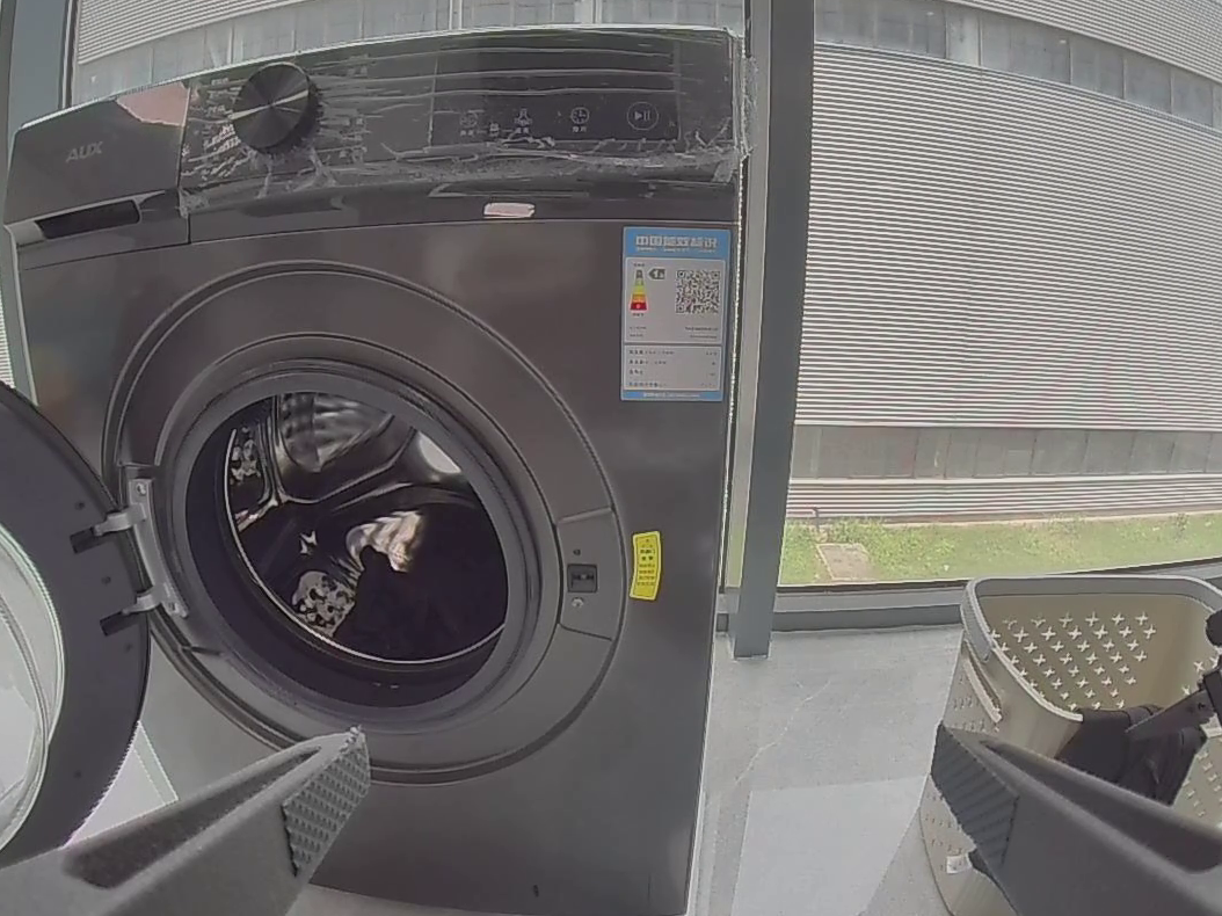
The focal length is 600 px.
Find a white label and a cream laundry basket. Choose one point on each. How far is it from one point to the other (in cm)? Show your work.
White label: at (673, 268), depth: about 36.8 cm
Cream laundry basket: at (1059, 645), depth: about 64.8 cm
Offset across the image: about 63.8 cm
Depth offset = 64.8 - 36.8 = 28.0 cm
Total distance = sqrt(offset across the image^2 + depth offset^2) = sqrt(63.8^2 + 28.0^2) = 69.7 cm
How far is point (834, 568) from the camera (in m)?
1.18
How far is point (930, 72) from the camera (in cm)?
88.0
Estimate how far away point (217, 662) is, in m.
0.47
